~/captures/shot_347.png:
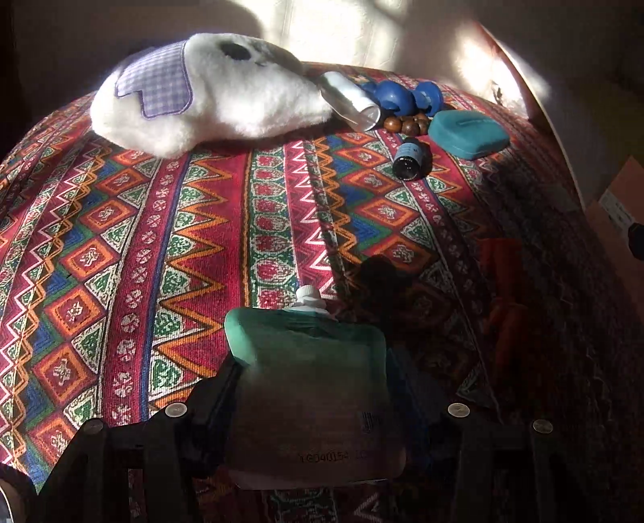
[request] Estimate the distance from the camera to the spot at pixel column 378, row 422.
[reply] 3.5 inches.
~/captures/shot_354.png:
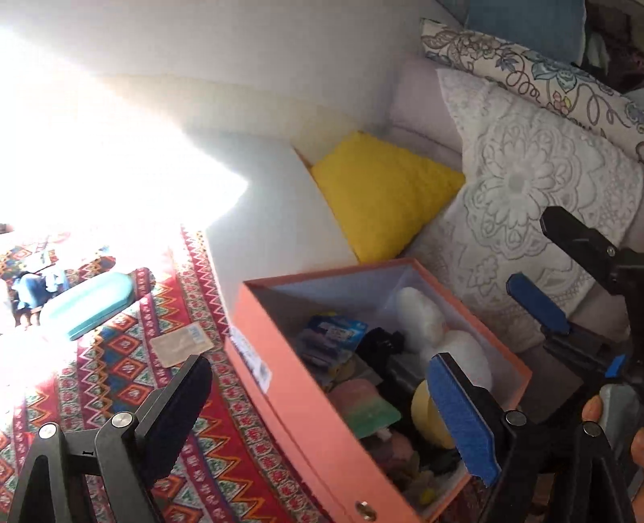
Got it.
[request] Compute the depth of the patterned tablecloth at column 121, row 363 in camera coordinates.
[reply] 8.5 inches.
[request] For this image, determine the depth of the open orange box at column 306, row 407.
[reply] 7.8 inches.
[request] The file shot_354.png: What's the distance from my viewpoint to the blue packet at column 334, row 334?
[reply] 13.4 inches.
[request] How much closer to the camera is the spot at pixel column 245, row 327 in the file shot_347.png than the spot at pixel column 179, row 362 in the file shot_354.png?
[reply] 5.8 inches.
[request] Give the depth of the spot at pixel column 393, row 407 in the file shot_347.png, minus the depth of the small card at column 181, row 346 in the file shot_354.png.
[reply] -6.9 inches.
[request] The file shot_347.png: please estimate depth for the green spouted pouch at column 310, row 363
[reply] 3.9 inches.
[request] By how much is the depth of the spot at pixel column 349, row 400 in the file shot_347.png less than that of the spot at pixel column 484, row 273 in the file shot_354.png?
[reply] 14.0 inches.
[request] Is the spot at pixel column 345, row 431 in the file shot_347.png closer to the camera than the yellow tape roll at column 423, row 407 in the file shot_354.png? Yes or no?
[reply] Yes.
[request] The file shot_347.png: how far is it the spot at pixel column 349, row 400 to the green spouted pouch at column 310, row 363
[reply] 0.9 inches.
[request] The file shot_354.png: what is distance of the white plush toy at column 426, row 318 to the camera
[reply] 12.9 inches.
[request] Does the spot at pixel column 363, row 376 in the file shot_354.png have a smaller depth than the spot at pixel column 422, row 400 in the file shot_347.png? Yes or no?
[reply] No.
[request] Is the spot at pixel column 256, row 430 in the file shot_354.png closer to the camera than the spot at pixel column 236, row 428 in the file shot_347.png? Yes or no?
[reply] No.
